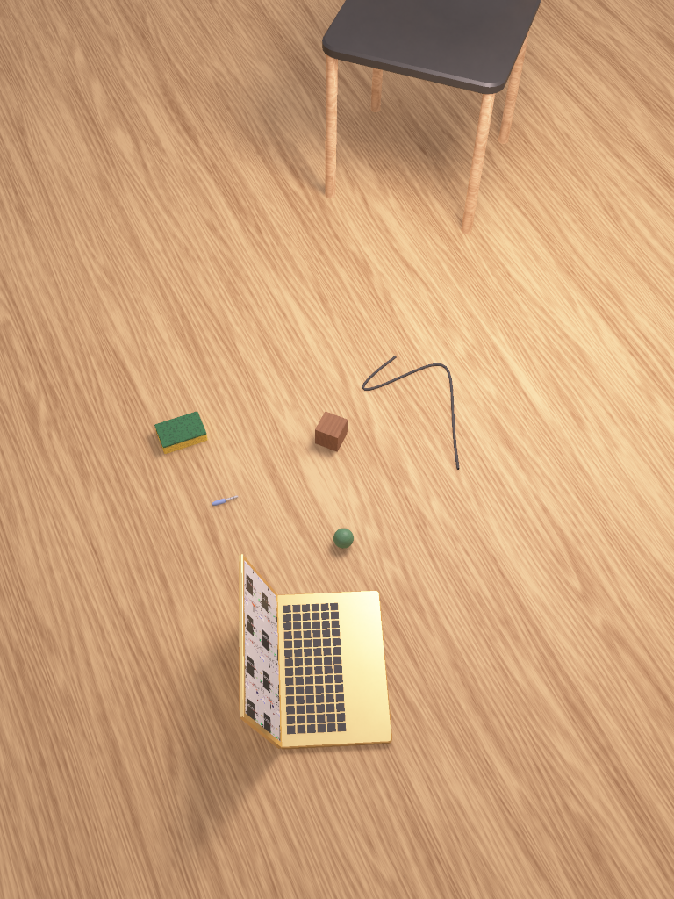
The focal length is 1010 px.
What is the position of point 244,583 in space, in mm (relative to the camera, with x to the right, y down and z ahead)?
(-172, 248, 1879)

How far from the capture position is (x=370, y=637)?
200.8 centimetres

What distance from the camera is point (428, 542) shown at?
2.143 metres

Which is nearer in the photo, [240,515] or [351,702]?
[351,702]

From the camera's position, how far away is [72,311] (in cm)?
248.3

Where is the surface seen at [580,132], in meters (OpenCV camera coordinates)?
(0.692, -0.901, 2.881)

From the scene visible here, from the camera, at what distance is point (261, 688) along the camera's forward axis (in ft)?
6.045

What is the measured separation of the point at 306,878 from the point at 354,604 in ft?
1.718

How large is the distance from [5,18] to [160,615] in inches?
82.82

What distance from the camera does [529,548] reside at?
213.8 cm

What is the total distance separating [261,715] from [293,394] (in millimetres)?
810

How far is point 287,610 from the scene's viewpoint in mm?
2037

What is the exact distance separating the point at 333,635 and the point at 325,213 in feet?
3.935

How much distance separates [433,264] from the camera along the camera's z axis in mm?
2587

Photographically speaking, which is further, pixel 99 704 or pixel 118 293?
pixel 118 293

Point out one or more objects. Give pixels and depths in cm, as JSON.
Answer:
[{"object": "block", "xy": [331, 431], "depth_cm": 222.9}]

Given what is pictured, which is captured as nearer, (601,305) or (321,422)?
(321,422)

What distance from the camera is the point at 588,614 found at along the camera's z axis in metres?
2.055
